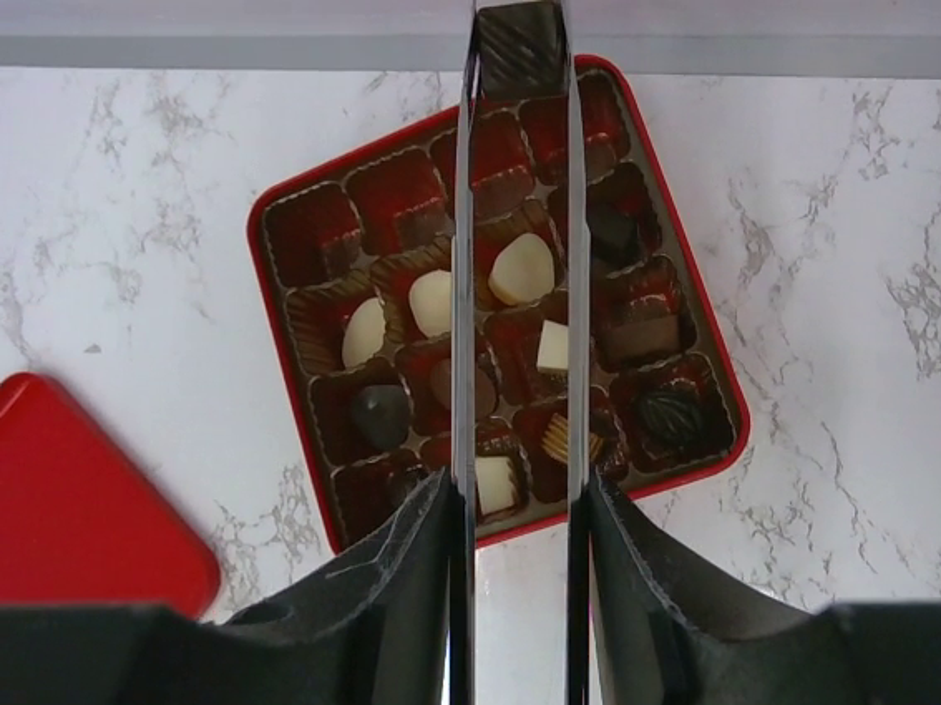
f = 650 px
If a scanner read the photo column by column starting from the right, which would it reach first: the lid seen at (90, 534) or the chocolate seen at (382, 405)?
(A) the lid
(B) the chocolate
B
In the camera image, with column numbers increasing leftward, does the chocolate seen at (382, 405) have a smaller or larger column number than the gripper?
(A) larger
(B) smaller
A
Swiping the lid seen at (90, 534) toward the gripper: left or right, from the camera's view?
(A) right
(B) left
A
